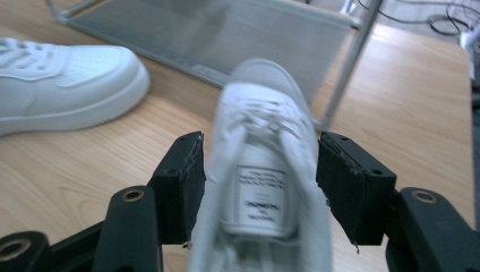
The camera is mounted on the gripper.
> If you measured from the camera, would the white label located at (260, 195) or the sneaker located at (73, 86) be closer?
The white label is closer.
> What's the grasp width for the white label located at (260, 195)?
1.4in or so.
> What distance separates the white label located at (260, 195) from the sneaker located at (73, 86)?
About 8.9in, straight-line.
